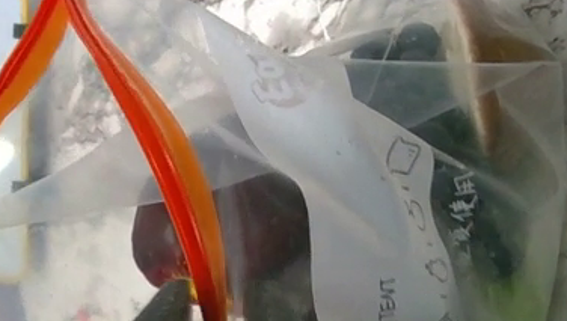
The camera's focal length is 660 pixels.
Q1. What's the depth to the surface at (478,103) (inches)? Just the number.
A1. 9.5

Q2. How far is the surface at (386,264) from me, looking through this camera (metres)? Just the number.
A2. 0.187

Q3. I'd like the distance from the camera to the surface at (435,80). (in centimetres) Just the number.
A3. 24.6

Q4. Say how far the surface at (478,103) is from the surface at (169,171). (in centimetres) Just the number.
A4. 14.0

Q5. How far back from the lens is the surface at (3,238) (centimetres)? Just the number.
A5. 64.0

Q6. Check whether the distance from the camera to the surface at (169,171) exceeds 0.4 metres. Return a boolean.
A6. false

